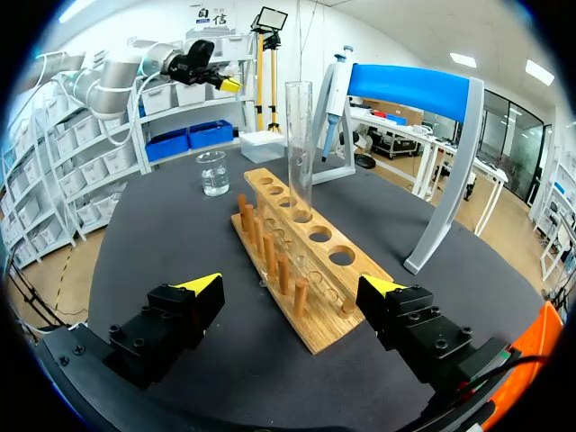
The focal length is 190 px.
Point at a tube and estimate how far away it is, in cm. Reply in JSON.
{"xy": [299, 90], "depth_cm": 11.4}
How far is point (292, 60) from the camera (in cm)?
194.3
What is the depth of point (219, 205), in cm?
35.7
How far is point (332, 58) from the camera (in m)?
2.172
